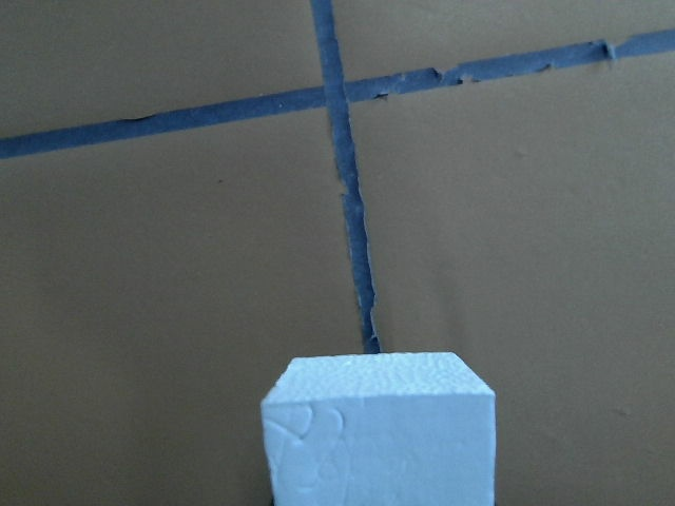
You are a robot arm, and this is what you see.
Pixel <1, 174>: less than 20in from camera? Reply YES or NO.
YES

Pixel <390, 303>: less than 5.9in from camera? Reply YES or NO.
NO

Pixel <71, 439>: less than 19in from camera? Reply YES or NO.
YES

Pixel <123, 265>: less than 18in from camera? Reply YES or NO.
YES

